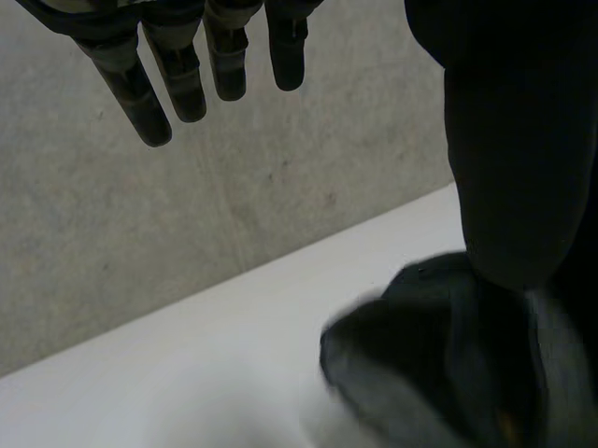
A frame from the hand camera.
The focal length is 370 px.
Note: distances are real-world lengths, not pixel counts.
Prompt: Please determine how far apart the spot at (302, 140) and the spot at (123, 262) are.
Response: Approximately 37.9 cm.

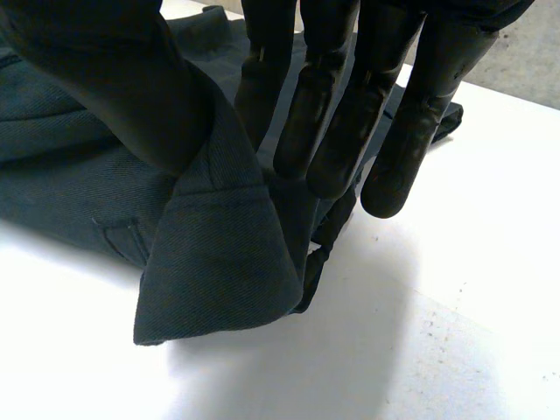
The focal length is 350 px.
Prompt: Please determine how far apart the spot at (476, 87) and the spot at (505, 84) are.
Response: Approximately 4.8 cm.

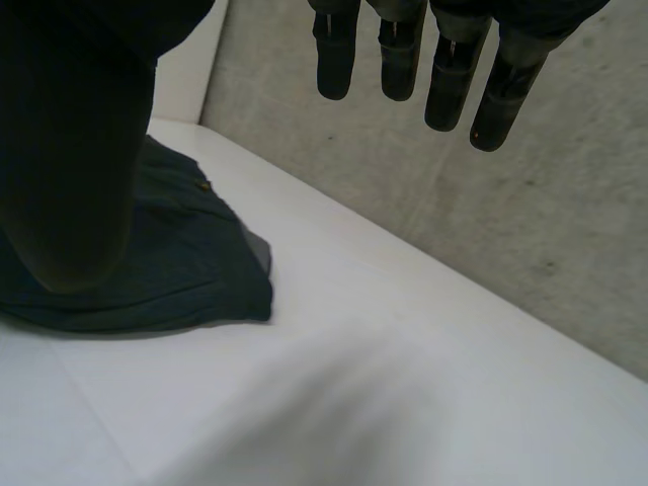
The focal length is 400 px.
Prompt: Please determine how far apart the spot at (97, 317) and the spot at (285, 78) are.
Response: Approximately 66.3 cm.

